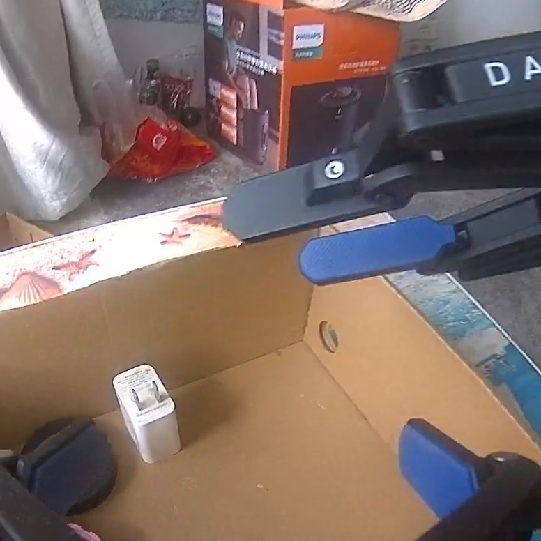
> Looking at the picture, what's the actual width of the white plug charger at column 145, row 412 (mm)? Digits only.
32
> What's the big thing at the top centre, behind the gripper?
An orange Philips carton.
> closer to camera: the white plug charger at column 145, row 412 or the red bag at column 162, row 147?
white plug charger
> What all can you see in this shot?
An open cardboard box with a white charger in it, black and blue gripper fingers, an orange Philips carton, a red bag and a pale curtain or cloth.
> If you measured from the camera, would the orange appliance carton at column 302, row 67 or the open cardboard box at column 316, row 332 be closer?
open cardboard box
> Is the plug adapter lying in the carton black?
No, it's white.
